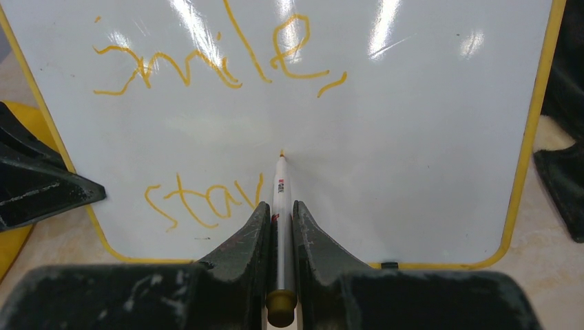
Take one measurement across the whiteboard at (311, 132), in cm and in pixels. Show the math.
Physical size ≈ 34.2 cm
Opposite edges: (58, 132), (524, 132)
Apparent size = 524 - 58 = 466 px
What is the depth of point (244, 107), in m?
0.209
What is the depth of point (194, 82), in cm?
20.7
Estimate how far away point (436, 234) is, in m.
0.226
